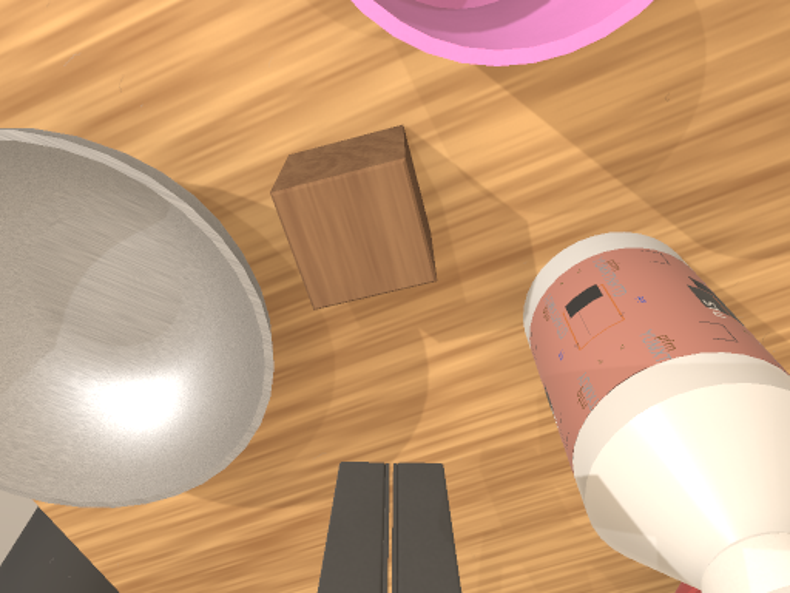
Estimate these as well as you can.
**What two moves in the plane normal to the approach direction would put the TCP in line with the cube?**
Left by 0.012 m, up by 0.016 m.

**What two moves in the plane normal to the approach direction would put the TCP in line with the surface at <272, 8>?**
Left by 0.041 m, up by 0.071 m.

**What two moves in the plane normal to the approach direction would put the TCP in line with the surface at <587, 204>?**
Right by 0.073 m, up by 0.002 m.

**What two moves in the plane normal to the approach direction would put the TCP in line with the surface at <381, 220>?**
Left by 0.004 m, up by 0.015 m.

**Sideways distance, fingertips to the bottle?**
Right by 0.070 m.

